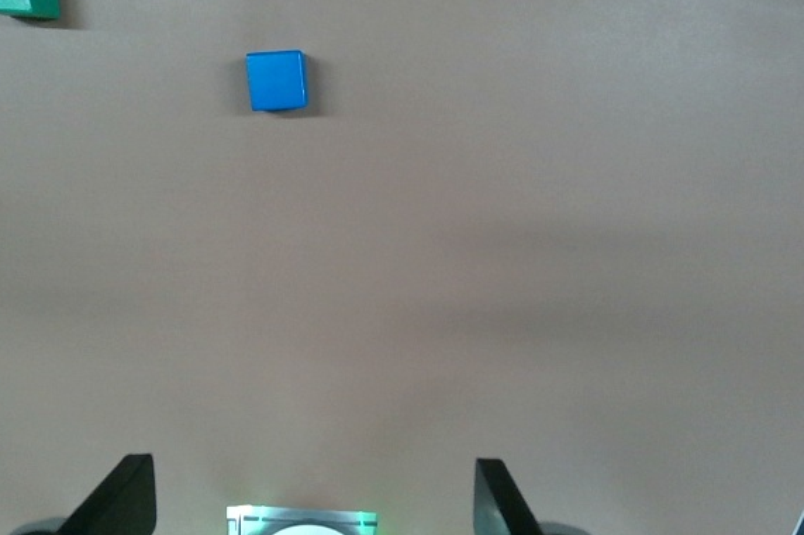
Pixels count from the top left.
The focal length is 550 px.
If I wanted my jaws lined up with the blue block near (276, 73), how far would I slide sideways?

left: 2.3 in

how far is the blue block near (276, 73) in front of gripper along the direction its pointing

approx. 13.8 in

